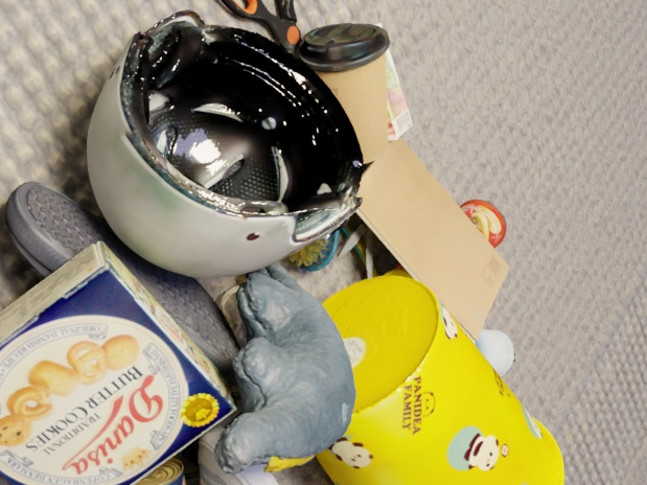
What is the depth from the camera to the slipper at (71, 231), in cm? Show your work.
Edge pixels: (5, 204), (235, 354)
Actual span across the view: about 23.5 cm
Apparent span = sqrt((235 - 5)^2 + (354 - 204)^2) = 275 px
Focal length: about 960 px
Depth = focal length * actual span / apparent span = 960 * 23.5 / 275 = 82.0 cm
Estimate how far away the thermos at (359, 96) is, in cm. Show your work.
Edge pixels: (309, 30), (383, 152)
Actual span across the view: about 14.8 cm
Apparent span = sqrt((383 - 309)^2 + (152 - 30)^2) = 143 px
Depth = focal length * actual span / apparent span = 960 * 14.8 / 143 = 99.4 cm
